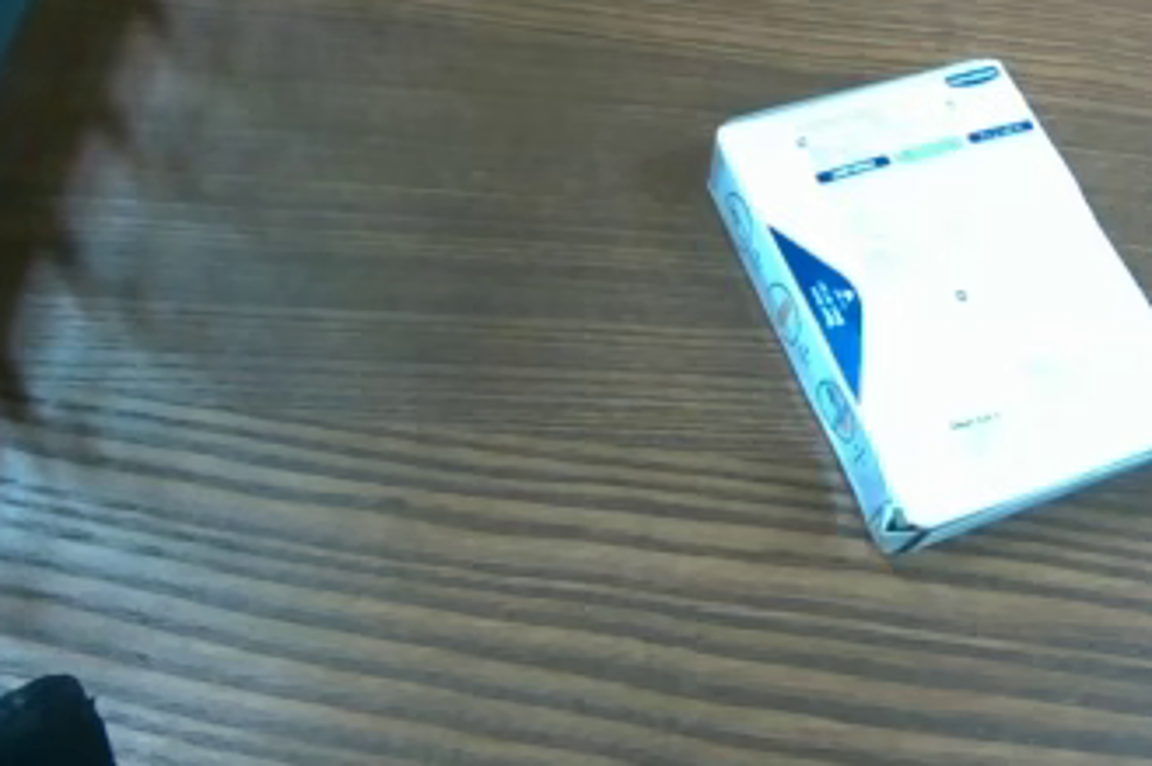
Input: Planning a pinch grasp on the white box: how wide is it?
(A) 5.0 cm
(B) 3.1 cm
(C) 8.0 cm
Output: C
